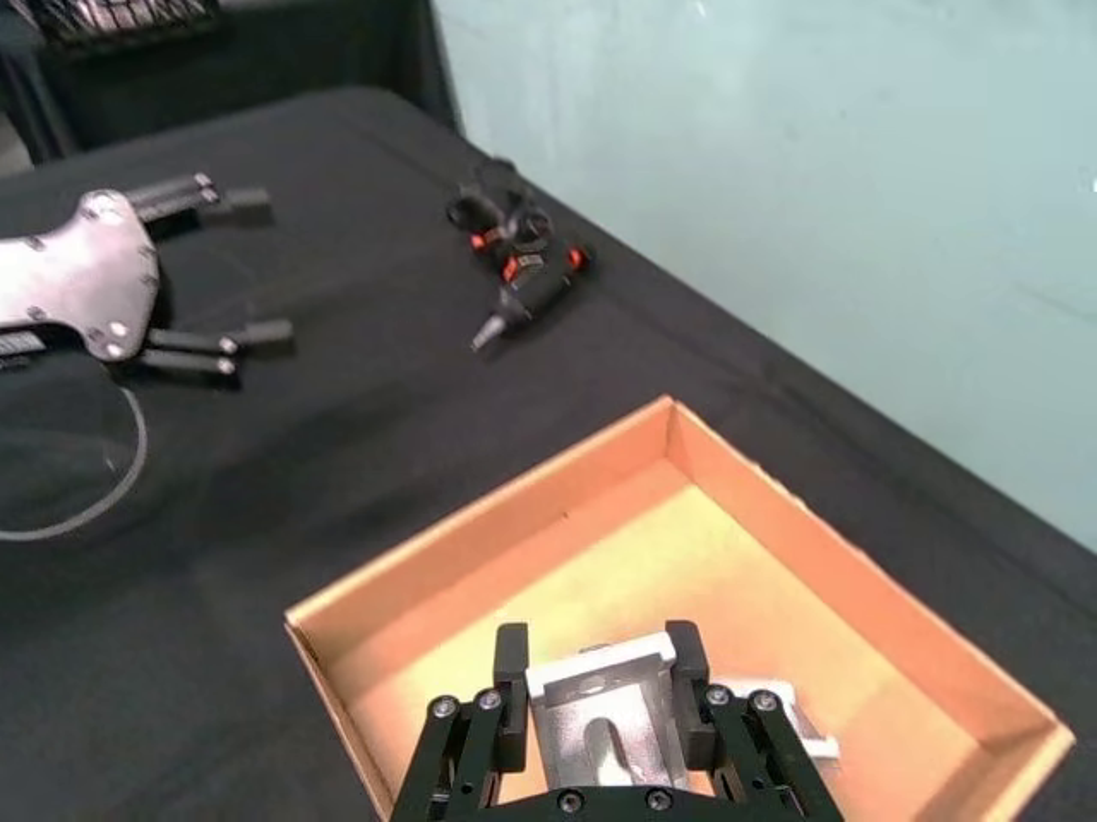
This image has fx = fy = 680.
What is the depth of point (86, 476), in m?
0.350
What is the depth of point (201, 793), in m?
0.248
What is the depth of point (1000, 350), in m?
0.572
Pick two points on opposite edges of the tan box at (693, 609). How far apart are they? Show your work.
Physical span ≈ 24.3 cm
Edge pixels: (295, 607), (929, 611)
Span in the image = √((929 - 295)² + (611 - 607)²) = 634 px
